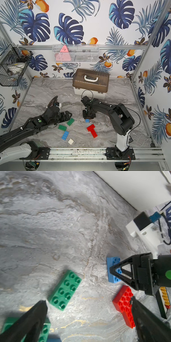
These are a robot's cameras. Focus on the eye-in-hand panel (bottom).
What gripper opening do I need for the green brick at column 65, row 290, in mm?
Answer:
35 millimetres.
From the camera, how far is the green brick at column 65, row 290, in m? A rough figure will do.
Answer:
0.18 metres.
